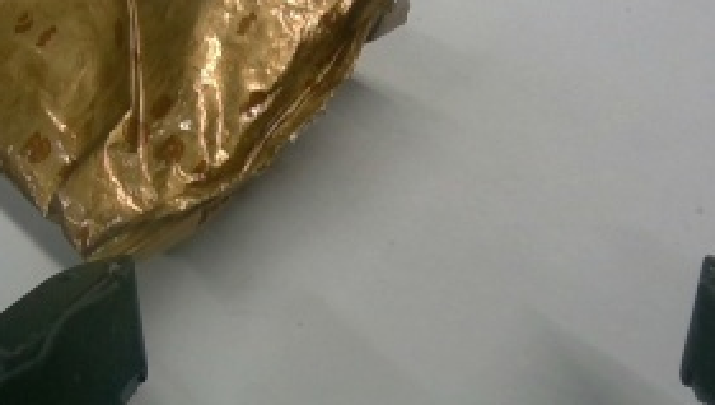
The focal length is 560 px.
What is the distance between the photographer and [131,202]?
11.2 cm

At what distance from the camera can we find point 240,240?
13.1 centimetres

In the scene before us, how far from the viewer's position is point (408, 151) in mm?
141

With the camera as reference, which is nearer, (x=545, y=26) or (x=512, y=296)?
(x=512, y=296)

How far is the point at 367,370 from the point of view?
116 mm

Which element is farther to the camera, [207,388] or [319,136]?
[319,136]

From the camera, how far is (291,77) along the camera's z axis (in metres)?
0.121

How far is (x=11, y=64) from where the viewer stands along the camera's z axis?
13.0 cm

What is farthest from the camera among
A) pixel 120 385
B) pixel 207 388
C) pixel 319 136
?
pixel 319 136

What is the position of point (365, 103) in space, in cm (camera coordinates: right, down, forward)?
(0.2, -2.6, 14.9)

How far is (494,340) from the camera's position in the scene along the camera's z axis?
12.0 cm

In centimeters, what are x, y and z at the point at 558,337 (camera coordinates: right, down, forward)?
(4.4, 3.0, 12.0)

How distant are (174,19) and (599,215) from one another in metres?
0.108

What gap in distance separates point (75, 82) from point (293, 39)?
0.163 feet

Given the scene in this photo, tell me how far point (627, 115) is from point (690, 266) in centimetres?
4.2

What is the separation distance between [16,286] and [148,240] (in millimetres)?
39

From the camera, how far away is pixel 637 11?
16.1 centimetres

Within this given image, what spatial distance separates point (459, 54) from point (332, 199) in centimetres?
5.6

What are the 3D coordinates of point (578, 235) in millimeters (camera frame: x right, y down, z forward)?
(53, 8, 130)

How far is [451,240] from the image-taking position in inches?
5.13

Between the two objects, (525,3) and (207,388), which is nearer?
(207,388)

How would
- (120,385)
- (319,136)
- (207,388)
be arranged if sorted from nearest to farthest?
(120,385)
(207,388)
(319,136)

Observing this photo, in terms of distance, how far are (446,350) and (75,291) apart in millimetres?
76
